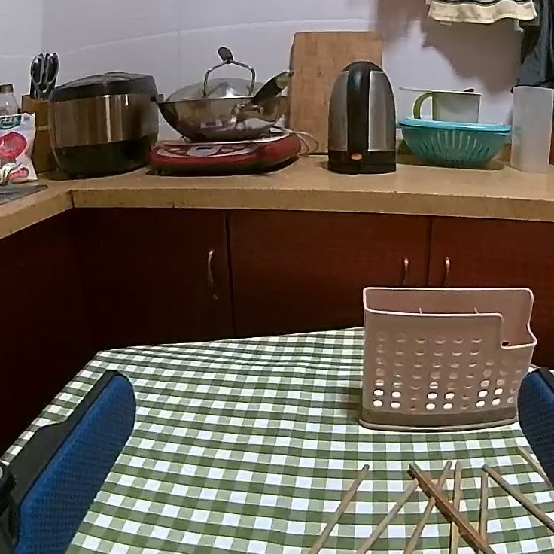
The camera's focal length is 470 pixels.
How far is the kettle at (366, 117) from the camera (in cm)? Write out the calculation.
Real size ≈ 14.4 cm
Opposite edges: (327, 117), (396, 117)
Apparent size = 396 - 327 = 69 px
Depth = focal length · real size / apparent size = 470 · 14.4 / 69 = 98.1 cm
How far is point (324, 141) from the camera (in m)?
1.25
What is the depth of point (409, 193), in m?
0.77
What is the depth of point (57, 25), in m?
1.30
